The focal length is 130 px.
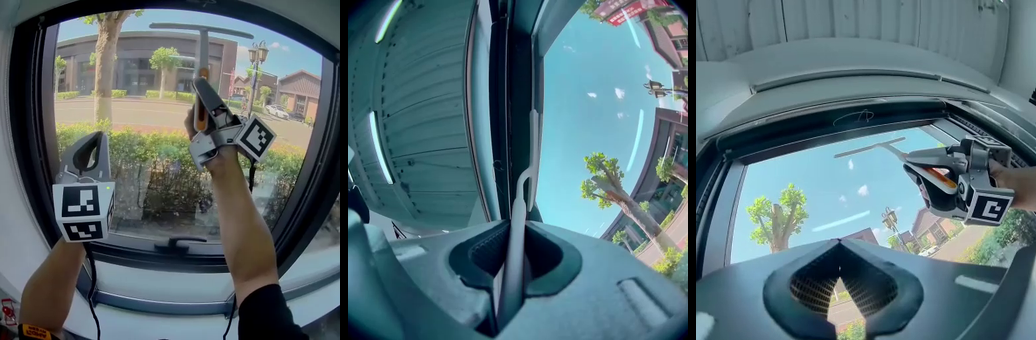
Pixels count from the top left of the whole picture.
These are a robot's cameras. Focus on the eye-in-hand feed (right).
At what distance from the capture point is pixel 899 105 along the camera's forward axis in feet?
1.298

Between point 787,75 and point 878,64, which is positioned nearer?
point 787,75

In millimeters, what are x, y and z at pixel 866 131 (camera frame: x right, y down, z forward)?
(2, -107, 363)

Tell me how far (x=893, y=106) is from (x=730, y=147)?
45.2 cm

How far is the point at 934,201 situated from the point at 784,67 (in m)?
1.041

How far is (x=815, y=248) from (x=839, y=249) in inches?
0.77

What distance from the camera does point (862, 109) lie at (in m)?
0.334

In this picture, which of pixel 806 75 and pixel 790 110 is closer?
pixel 790 110

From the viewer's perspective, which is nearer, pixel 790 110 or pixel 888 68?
pixel 790 110

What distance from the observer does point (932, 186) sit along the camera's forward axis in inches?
8.69

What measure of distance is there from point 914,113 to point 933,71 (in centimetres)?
126.3

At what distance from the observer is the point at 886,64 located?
94.7cm

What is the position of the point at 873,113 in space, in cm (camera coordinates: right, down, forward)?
(2.5, -15.5, 35.1)

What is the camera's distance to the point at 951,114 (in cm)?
47.7

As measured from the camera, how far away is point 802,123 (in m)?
0.278

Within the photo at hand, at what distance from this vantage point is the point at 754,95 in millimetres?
509

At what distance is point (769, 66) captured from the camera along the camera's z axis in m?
0.581
